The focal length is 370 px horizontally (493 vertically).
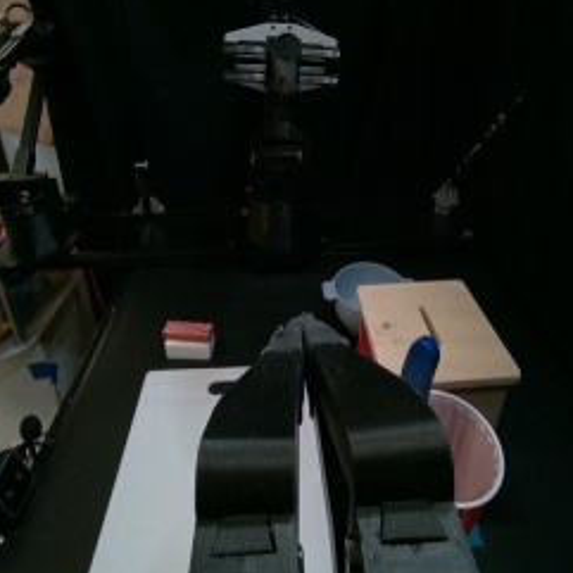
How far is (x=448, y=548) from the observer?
0.217 feet

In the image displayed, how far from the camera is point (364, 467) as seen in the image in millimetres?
71

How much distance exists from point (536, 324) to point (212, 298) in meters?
0.569

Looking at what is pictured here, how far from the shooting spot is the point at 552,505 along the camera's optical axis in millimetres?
407

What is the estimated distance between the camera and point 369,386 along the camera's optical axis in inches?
3.53

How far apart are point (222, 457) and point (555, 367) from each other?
0.648 metres

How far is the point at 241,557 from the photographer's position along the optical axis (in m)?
0.066

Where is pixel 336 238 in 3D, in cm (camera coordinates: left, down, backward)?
(-11.3, -8.1, -84.7)

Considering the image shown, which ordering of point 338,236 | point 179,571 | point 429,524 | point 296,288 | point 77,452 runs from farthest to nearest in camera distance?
point 338,236 > point 296,288 > point 77,452 > point 179,571 > point 429,524

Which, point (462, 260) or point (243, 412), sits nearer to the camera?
point (243, 412)

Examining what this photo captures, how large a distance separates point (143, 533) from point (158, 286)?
0.401m

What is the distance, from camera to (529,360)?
571mm

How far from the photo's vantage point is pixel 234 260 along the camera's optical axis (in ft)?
2.588

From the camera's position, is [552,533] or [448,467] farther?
[552,533]

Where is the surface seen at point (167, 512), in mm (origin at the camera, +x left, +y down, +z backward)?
(131, 187, -405)

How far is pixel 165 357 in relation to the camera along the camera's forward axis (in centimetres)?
58.2

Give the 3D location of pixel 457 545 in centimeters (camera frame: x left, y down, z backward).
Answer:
(-3.1, 3.5, -6.6)

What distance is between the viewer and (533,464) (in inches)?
17.43

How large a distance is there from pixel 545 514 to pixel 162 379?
0.496 metres

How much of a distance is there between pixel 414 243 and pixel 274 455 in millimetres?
791

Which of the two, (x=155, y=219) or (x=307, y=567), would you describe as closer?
(x=307, y=567)

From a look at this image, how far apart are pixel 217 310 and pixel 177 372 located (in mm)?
134

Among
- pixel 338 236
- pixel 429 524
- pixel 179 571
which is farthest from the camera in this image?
pixel 338 236
